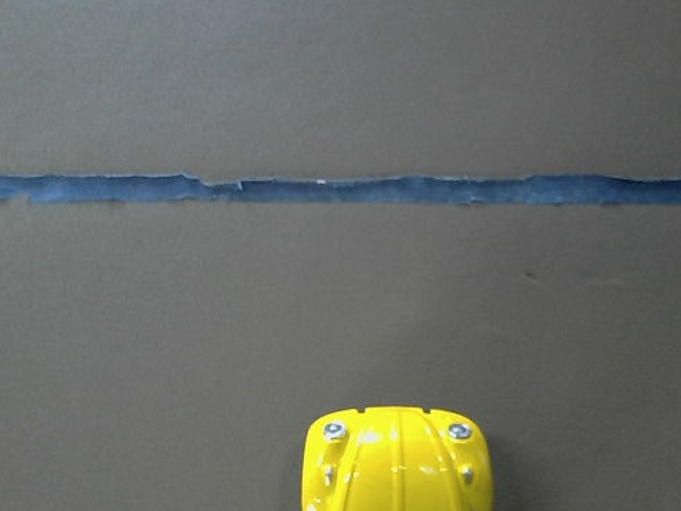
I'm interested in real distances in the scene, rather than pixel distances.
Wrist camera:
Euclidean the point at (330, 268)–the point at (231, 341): 0.037 m.
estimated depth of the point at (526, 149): 0.202 m.
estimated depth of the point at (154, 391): 0.192 m.
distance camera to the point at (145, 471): 0.187 m.
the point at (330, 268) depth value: 0.197 m.
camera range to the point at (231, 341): 0.194 m.
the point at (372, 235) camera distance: 0.199 m.
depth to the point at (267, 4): 0.218 m.
